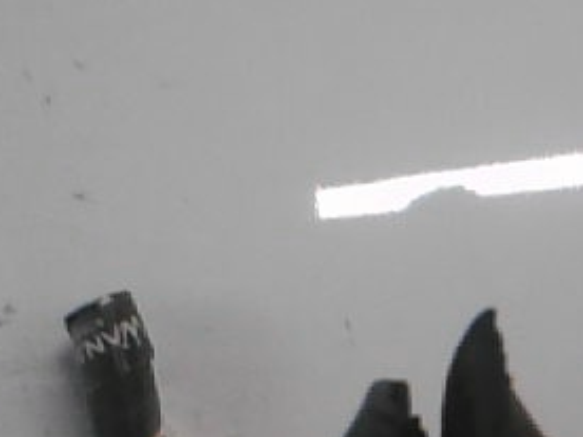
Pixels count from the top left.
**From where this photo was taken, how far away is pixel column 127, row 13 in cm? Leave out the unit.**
32.9

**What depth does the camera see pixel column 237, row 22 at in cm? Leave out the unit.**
33.1

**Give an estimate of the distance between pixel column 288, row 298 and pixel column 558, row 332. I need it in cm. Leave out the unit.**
8.9

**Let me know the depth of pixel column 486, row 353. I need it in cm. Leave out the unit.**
11.8

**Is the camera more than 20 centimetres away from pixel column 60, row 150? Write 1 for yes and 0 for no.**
1

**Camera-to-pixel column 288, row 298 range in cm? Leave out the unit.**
32.9

